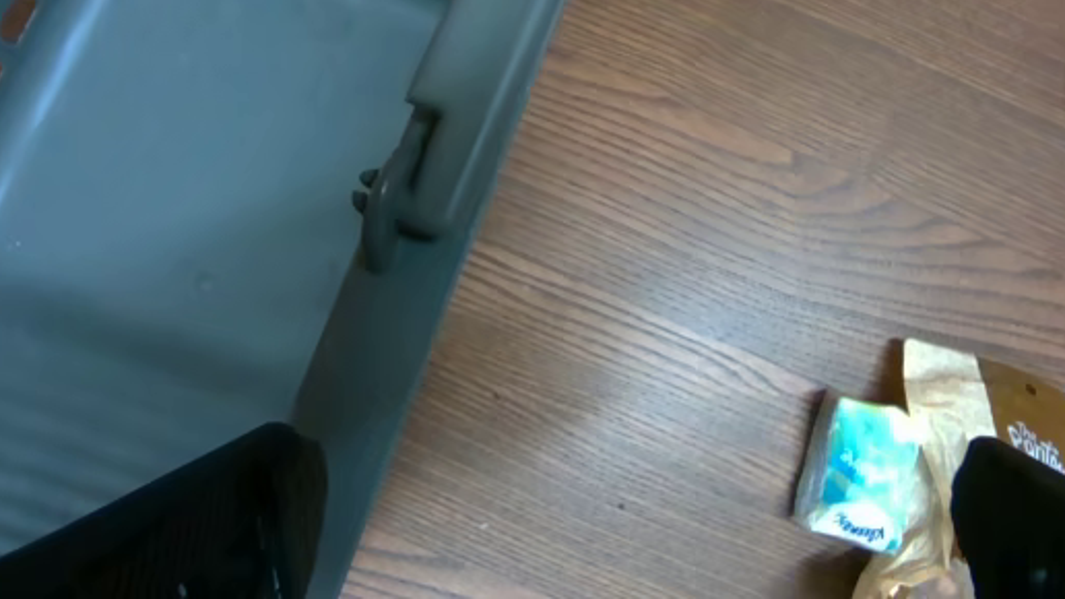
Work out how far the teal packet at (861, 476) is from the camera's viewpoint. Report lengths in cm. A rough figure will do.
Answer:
35
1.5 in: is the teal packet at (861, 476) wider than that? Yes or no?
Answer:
Yes.
